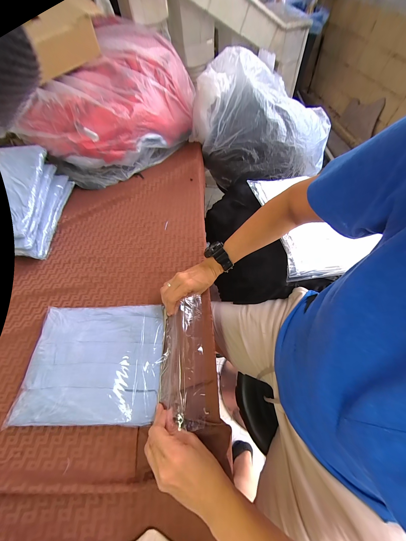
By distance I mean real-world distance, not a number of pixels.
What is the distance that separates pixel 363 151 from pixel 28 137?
0.765m

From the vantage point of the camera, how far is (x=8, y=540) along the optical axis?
10.79 inches

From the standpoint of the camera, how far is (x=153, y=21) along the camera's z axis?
2.132ft

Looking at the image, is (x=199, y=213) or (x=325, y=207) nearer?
(x=325, y=207)

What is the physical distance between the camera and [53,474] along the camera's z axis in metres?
0.304

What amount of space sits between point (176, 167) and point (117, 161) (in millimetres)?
190

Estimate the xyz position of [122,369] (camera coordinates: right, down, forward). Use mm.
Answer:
(-149, 182, 353)

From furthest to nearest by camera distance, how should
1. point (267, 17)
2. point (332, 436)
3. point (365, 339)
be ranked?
point (267, 17)
point (332, 436)
point (365, 339)

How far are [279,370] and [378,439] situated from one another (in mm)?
199

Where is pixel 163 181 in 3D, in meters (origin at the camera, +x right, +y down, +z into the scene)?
(-0.134, -0.299, 0.641)

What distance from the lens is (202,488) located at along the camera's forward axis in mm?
249

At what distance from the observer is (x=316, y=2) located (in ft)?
5.024

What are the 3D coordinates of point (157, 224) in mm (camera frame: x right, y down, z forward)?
(-133, -136, 565)

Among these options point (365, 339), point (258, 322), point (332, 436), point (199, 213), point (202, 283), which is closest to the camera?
point (365, 339)

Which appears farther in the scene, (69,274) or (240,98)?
(240,98)

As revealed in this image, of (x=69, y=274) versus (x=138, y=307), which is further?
(x=69, y=274)

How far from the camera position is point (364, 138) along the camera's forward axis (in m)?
1.564

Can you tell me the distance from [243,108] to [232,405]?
115.5 cm

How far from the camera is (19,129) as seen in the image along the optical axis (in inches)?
19.92

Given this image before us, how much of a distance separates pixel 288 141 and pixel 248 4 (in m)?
0.638

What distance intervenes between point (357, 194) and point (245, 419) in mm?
536

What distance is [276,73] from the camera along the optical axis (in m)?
0.831

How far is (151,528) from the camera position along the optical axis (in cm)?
27.1
